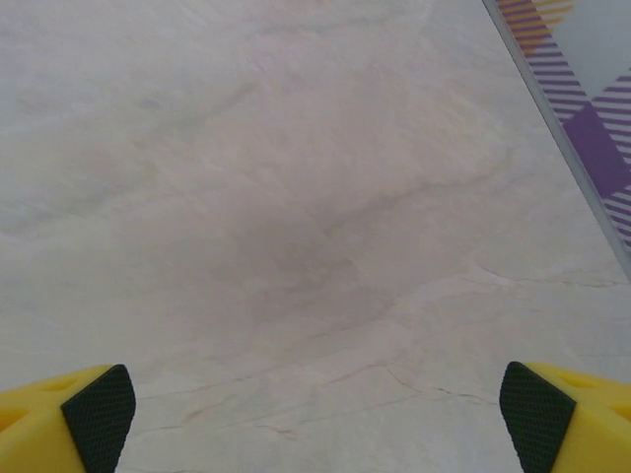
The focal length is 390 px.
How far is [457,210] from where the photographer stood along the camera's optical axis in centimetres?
27.7

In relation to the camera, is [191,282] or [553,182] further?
[553,182]

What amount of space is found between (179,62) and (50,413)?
0.910ft

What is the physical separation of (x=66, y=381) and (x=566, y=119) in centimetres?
42.3

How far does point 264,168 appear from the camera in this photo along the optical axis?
0.264 meters

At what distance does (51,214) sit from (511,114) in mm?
347

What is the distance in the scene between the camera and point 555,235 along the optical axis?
282 mm

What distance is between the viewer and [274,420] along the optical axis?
0.680 ft

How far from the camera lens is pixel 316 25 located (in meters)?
0.324

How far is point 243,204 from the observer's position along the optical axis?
9.92 inches

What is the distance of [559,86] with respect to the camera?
361mm

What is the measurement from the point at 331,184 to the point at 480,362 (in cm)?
14.8

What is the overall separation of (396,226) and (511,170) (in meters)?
0.112

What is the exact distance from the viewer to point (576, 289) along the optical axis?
0.268 meters

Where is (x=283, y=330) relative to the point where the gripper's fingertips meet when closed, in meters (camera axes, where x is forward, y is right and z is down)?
(0.133, -0.017, 0.019)

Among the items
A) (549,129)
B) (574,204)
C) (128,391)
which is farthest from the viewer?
(549,129)

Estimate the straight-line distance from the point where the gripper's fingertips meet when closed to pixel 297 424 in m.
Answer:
0.133

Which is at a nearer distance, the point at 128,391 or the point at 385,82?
the point at 128,391

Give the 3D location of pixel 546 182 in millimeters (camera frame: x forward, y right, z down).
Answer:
(300, 184, -43)

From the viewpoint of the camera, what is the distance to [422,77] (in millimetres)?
321

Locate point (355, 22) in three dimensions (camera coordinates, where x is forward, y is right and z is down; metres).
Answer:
(0.333, 0.039, -0.187)

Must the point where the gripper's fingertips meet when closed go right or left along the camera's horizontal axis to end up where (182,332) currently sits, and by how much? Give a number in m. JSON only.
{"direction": "left", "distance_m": 0.073}

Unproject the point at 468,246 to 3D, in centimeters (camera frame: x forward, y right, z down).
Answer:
(26.7, 10.9, 0.6)

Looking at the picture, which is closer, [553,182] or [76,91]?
[76,91]

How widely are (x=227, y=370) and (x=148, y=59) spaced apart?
228mm

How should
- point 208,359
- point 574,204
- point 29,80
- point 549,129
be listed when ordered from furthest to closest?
point 549,129, point 574,204, point 29,80, point 208,359

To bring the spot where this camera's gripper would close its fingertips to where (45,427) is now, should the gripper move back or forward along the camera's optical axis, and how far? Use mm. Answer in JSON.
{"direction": "back", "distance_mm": 28}
